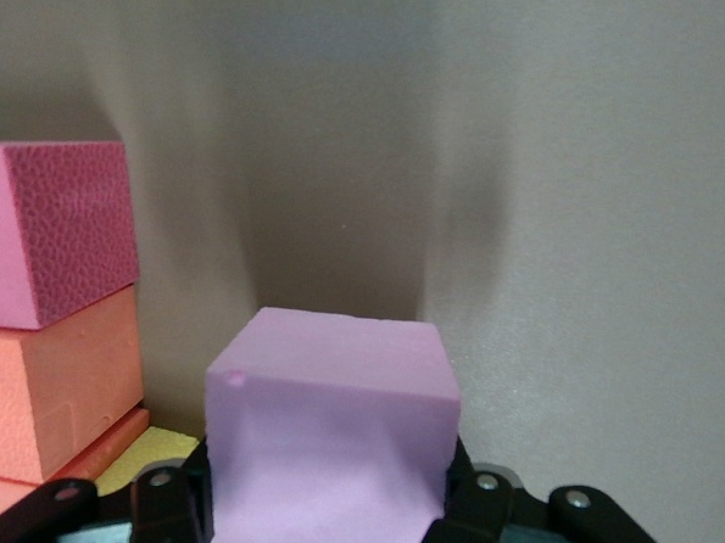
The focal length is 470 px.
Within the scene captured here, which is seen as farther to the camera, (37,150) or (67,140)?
(67,140)

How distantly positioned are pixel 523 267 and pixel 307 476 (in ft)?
0.382

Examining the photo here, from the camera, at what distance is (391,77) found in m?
0.174

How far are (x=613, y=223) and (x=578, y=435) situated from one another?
0.093m

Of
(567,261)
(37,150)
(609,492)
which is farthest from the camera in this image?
(609,492)

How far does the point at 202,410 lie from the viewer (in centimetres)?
22.9

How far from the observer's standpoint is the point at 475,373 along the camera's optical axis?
0.202 m

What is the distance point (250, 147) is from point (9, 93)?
0.107 metres

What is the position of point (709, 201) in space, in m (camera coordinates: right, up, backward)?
(0.127, 0.026, -0.169)

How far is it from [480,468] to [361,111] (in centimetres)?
12.9

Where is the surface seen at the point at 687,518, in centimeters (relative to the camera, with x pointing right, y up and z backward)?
(14.4, -10.9, -20.6)

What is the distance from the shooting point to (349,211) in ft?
0.624

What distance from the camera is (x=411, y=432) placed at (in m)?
0.113

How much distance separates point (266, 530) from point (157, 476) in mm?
30

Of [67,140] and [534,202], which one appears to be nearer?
[534,202]

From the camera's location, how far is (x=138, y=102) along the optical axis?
191mm

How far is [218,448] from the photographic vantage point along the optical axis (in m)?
0.117

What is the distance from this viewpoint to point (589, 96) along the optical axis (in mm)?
166

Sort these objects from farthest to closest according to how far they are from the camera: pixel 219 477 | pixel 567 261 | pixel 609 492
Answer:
pixel 609 492
pixel 567 261
pixel 219 477

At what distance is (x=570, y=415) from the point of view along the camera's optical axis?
7.90 inches

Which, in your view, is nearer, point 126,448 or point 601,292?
point 601,292

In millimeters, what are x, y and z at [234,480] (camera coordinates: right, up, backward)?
(-32, -52, -118)

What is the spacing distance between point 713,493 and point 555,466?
0.066 m
